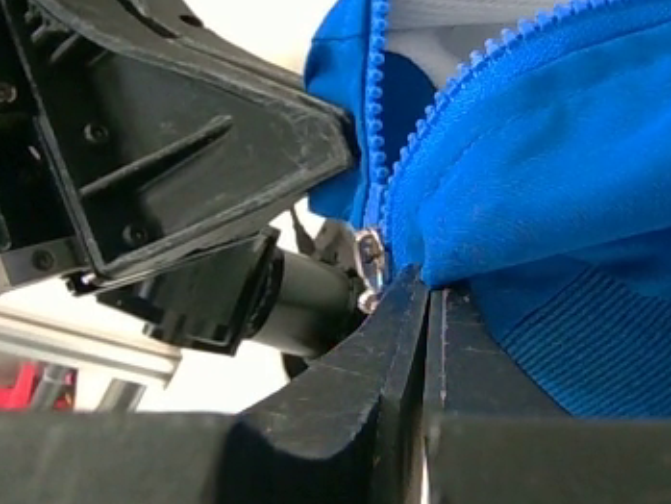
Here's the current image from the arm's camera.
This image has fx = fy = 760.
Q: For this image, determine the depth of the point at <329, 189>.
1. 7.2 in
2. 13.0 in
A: 1
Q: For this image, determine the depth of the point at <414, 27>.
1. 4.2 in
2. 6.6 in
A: 2
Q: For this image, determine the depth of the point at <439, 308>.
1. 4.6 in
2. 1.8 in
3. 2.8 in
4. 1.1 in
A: 1
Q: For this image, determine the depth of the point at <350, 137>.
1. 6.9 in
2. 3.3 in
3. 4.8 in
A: 1
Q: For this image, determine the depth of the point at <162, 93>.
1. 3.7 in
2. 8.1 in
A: 2
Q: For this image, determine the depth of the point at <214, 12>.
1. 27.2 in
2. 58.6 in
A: 1
